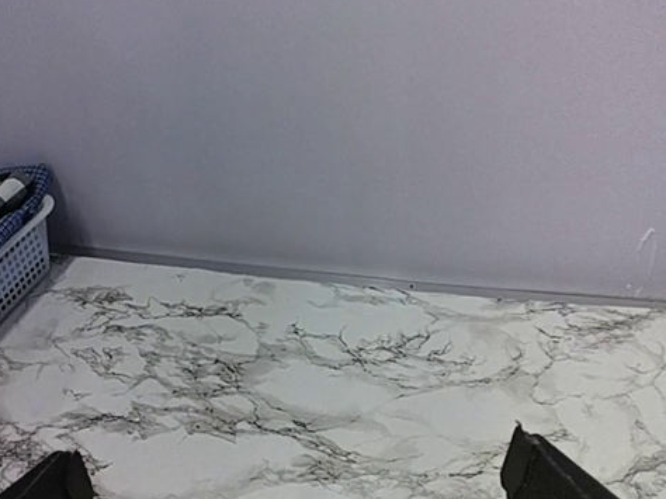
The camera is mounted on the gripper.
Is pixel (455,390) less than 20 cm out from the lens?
No.
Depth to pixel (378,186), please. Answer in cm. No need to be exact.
I'd say 51 cm.
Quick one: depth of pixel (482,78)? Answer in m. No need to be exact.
Maybe 0.42 m.
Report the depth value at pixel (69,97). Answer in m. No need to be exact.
It's about 0.50 m away.
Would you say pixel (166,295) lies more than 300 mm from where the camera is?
Yes.
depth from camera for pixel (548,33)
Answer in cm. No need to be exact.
I'd estimate 38 cm.
